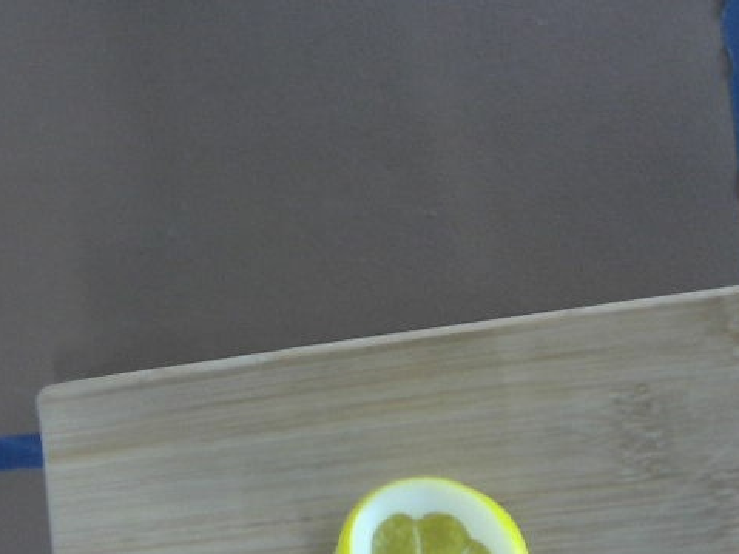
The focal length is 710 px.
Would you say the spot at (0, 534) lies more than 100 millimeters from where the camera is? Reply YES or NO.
YES.
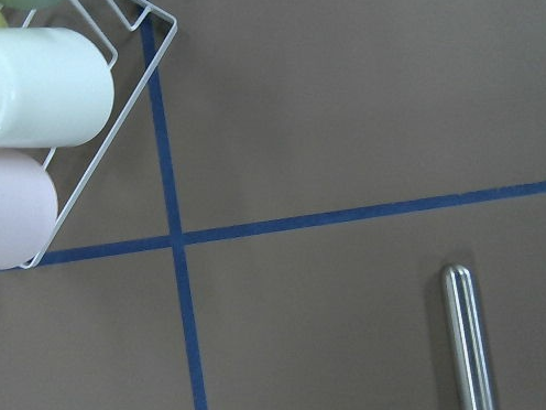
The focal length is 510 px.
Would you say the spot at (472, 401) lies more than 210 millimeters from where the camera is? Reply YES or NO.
YES.
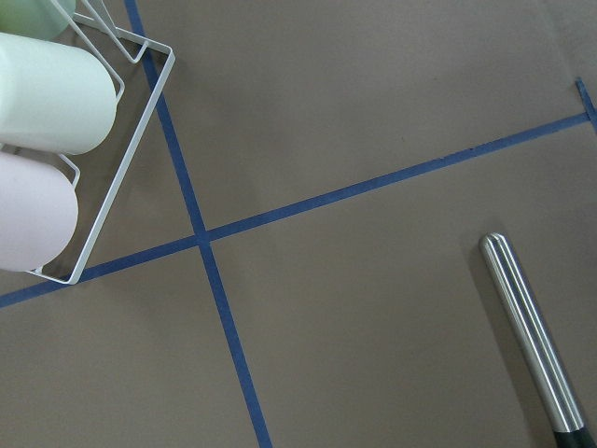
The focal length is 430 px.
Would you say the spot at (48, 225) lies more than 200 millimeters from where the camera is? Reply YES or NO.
YES.
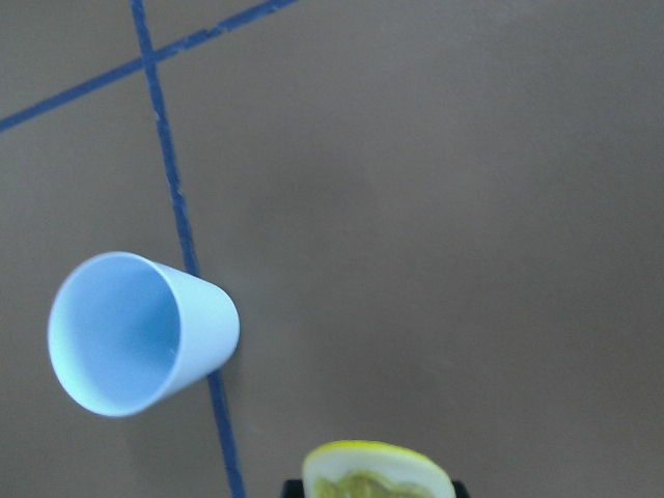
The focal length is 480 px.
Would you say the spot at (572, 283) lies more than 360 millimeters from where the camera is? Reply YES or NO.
NO.
